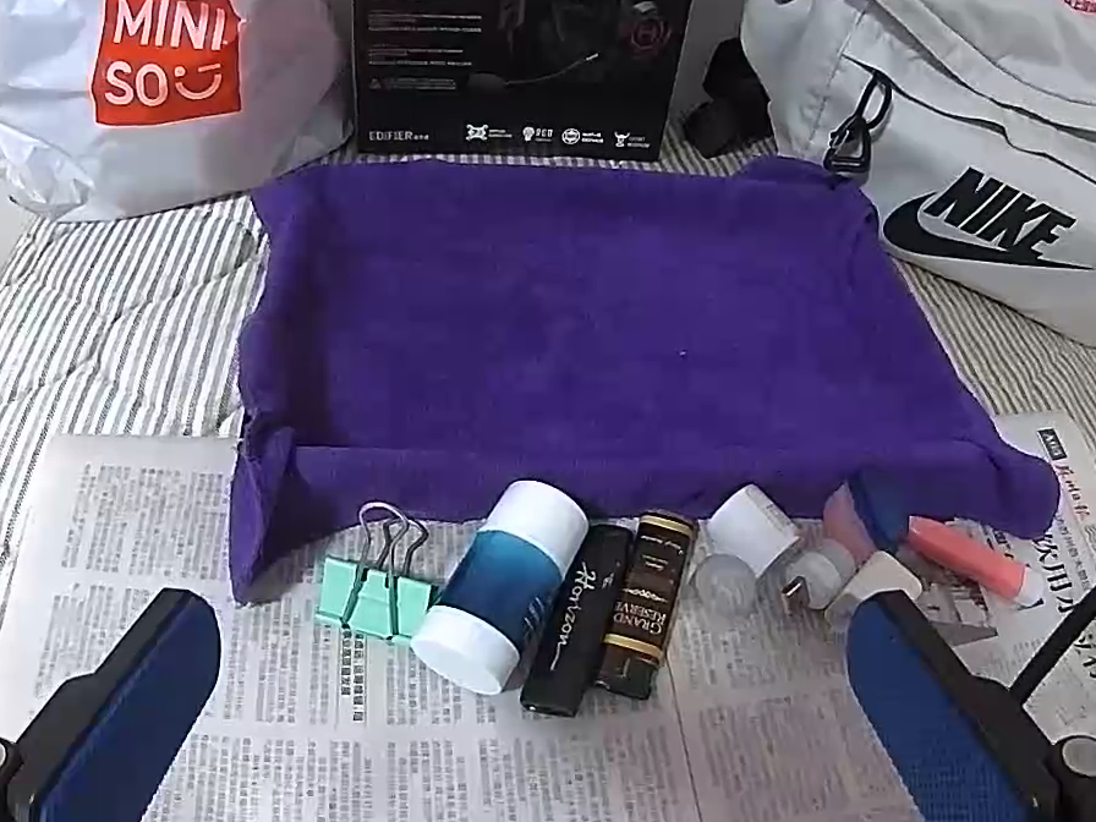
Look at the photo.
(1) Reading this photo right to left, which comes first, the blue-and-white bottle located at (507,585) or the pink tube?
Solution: The pink tube
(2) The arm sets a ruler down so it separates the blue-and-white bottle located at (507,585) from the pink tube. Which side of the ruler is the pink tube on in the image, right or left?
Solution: Right
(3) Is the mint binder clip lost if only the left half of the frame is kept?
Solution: No
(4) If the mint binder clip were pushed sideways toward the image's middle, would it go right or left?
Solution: Right
